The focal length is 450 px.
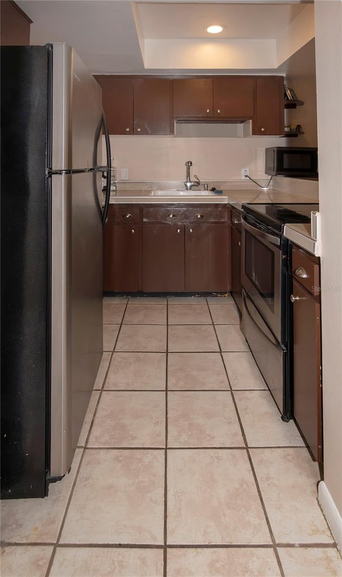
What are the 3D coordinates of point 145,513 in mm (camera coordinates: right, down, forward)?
(-81, 722, 1457)

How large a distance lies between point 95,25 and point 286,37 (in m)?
1.80

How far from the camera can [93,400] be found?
223 cm

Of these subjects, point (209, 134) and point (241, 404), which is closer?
point (241, 404)

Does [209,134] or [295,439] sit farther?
[209,134]

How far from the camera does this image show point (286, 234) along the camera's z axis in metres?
1.88

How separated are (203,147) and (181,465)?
3.62 meters

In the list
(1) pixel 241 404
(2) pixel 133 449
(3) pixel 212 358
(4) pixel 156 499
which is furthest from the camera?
(3) pixel 212 358

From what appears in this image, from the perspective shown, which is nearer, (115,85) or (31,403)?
(31,403)

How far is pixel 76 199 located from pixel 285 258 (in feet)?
2.92

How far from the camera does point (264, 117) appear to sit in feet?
14.5

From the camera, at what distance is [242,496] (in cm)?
154

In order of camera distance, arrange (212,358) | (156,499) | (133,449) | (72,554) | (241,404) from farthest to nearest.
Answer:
(212,358)
(241,404)
(133,449)
(156,499)
(72,554)

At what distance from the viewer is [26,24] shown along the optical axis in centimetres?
300

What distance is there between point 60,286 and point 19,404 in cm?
42

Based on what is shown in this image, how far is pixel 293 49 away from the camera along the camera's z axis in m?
3.80

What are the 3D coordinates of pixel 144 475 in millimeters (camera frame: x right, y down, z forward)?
(-98, 681, 1657)

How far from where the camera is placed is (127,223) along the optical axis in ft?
13.3

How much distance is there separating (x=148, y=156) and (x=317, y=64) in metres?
3.34

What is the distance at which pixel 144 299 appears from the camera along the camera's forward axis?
165 inches

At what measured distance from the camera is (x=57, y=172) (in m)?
1.45

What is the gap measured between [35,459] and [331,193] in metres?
1.28

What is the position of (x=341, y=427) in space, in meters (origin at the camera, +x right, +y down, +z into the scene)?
(0.48, 0.39, 1.29)
